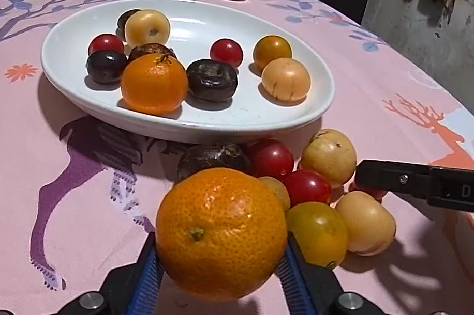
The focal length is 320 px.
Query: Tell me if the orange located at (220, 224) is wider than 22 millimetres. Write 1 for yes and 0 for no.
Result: 1
